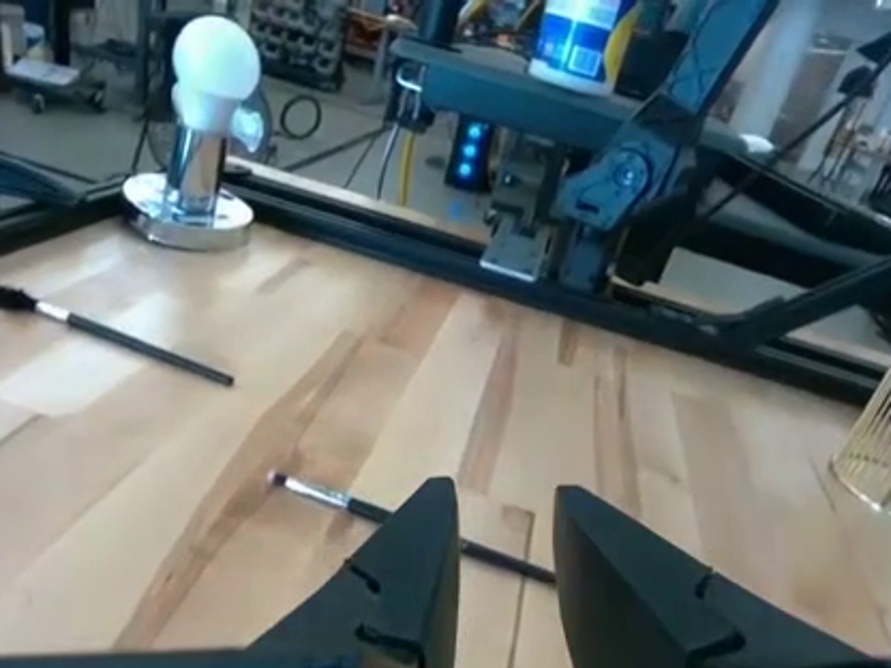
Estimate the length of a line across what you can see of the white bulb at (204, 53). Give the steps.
Physical size ≈ 5.7 cm
Opposite edges: (174, 46), (259, 67)
Size in pixels = √((259 - 174)² + (67 - 46)²) = 88 px
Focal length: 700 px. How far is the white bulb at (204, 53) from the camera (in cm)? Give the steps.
Depth = focal length · physical size / size in pixels = 700 · 5.7 / 88 = 45.3 cm
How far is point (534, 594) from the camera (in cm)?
29.5
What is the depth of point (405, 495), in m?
0.331
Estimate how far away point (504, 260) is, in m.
0.602
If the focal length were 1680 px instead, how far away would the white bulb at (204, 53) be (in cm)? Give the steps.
Depth = focal length · physical size / size in pixels = 1680 · 5.7 / 88 = 108.8 cm
